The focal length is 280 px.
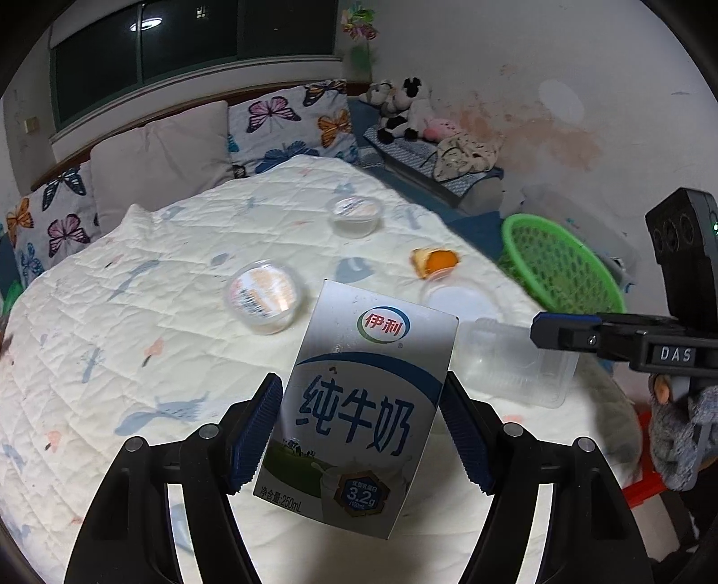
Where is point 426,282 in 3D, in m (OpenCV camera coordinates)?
(0.071, -0.024, 0.282)

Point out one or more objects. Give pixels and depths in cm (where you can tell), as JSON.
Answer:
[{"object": "white quilted bed", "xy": [112, 336]}, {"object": "orange-filled wrapper", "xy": [433, 263], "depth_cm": 27.3}, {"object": "blue-and-white milk carton", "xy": [359, 404], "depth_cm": 10.1}]

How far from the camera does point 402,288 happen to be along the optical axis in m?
0.274

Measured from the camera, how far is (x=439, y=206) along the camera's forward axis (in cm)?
103.1

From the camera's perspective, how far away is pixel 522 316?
26.0 centimetres

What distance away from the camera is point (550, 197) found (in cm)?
81.2

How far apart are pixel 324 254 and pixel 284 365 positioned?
13.9 cm

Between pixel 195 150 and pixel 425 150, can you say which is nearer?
pixel 195 150

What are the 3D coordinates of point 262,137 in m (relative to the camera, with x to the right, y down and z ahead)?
(-0.365, -0.638, 0.866)

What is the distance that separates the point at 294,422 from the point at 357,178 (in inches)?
17.34

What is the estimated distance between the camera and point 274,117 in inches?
33.56

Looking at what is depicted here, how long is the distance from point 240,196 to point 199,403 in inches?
13.39

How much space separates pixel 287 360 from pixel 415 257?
0.169m

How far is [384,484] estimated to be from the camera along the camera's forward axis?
0.288 ft

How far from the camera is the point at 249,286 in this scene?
217 millimetres

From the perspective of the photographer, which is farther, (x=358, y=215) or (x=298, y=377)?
(x=358, y=215)

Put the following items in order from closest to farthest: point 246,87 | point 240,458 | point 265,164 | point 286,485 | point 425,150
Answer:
point 240,458 < point 286,485 < point 265,164 < point 425,150 < point 246,87

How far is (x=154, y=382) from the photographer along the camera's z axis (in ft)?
0.608
